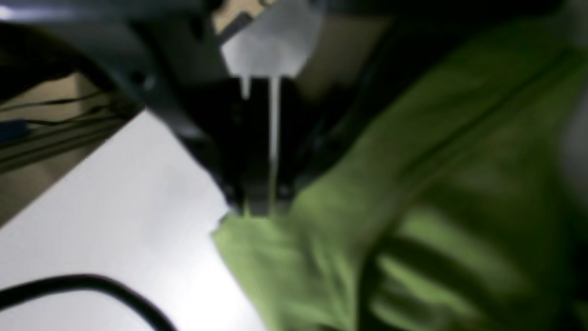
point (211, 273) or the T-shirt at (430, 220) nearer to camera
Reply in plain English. The T-shirt at (430, 220) is closest.
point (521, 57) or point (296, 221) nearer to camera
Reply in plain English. Point (521, 57) is closest.
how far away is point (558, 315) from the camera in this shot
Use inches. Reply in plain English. 6.9 inches, roughly.
